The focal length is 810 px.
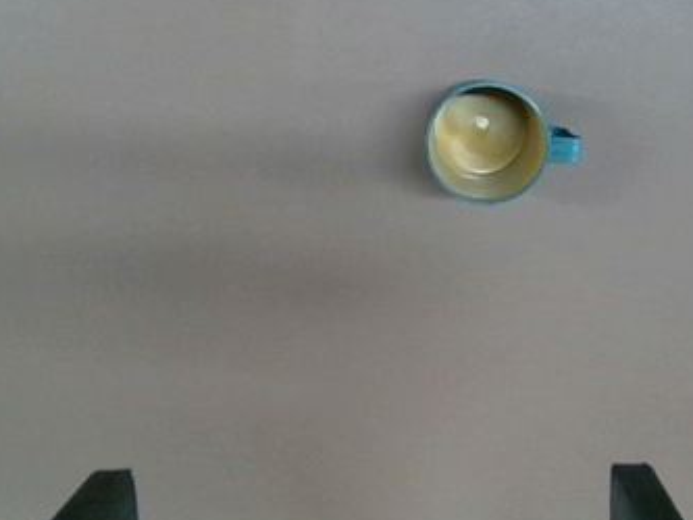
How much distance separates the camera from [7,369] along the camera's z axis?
72.9 cm

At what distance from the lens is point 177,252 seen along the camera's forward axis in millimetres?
681

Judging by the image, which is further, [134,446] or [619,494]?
[134,446]

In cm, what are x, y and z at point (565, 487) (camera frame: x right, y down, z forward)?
(18.8, 19.5, 69.3)

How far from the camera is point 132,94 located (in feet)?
2.134

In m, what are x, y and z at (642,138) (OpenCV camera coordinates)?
(0.231, -0.095, 0.605)

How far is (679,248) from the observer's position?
0.624 metres

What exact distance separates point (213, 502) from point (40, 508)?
0.156 metres

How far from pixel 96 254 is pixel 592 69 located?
429 mm

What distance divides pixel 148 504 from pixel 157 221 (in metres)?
0.256

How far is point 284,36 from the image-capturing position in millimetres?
622

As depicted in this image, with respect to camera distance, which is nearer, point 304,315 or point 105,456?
point 304,315

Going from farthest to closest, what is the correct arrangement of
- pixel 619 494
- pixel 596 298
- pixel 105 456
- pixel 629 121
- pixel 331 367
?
pixel 105 456, pixel 331 367, pixel 596 298, pixel 629 121, pixel 619 494

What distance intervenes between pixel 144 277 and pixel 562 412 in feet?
1.203

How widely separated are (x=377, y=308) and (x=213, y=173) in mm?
173

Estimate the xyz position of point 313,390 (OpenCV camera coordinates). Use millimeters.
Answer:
(-26, 109, 698)

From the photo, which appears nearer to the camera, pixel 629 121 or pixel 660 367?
pixel 629 121

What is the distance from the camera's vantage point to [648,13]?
1.900 feet

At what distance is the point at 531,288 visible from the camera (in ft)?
2.131

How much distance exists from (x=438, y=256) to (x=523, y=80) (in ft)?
0.515

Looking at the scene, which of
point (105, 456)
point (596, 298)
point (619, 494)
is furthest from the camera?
point (105, 456)

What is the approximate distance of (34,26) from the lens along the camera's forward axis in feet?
2.120

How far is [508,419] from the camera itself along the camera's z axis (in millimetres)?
682
